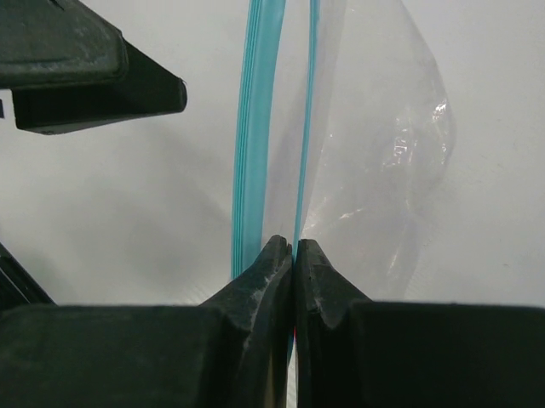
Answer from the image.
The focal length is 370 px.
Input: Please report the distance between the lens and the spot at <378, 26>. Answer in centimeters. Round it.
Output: approximately 39 centimeters
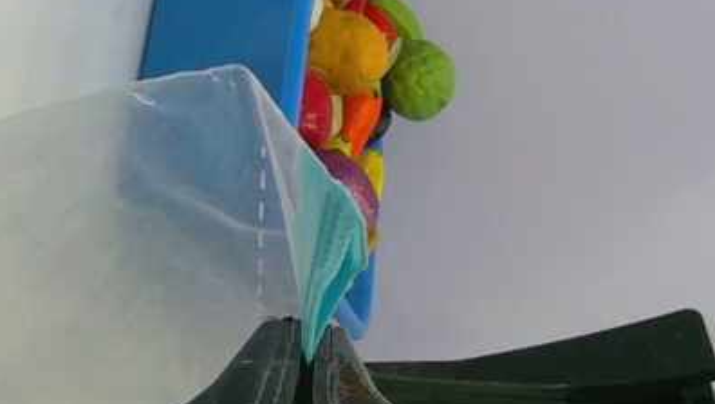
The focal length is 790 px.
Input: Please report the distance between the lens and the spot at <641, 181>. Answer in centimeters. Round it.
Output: approximately 82 centimeters
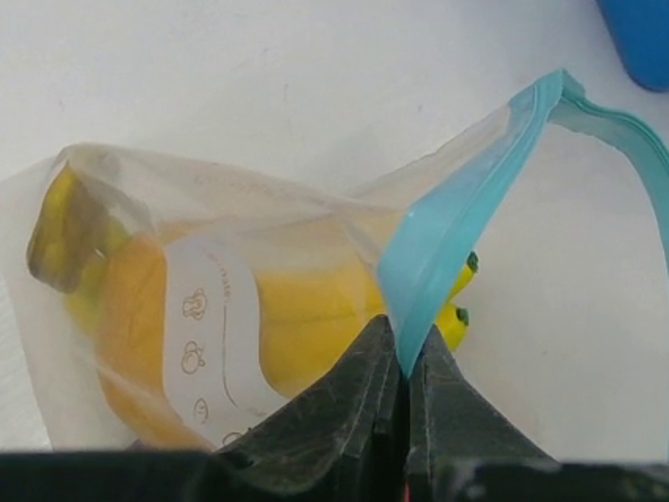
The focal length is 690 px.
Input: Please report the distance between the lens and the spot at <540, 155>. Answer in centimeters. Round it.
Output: approximately 42 centimeters
